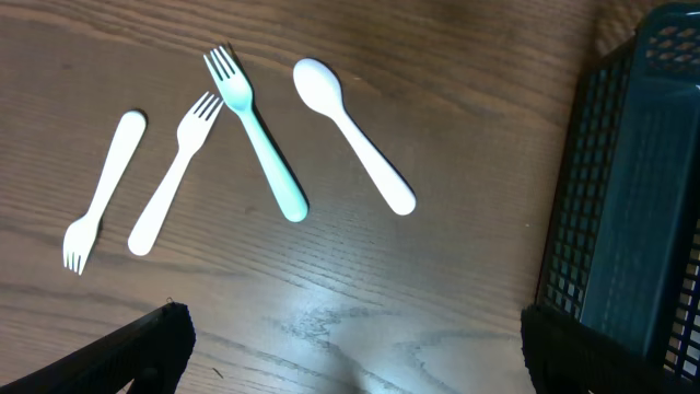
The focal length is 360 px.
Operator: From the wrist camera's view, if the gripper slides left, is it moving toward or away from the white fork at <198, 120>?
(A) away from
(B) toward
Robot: B
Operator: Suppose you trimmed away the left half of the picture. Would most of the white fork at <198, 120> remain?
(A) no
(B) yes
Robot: A
